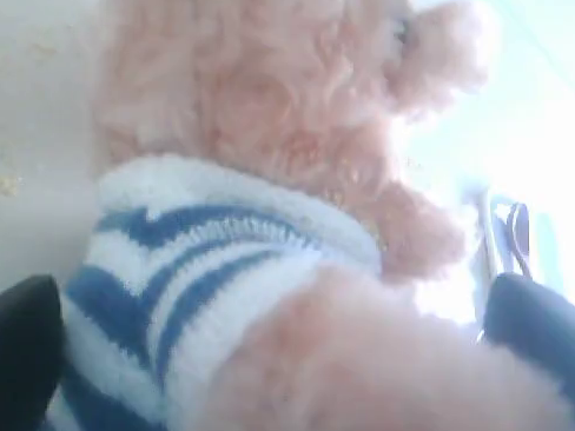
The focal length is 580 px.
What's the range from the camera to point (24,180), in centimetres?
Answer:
19.2
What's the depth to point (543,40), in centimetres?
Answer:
75.8
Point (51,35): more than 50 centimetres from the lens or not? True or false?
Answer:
False.
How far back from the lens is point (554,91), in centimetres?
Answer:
78.6
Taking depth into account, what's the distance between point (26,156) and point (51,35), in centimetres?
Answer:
4.9
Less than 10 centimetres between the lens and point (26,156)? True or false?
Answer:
False.
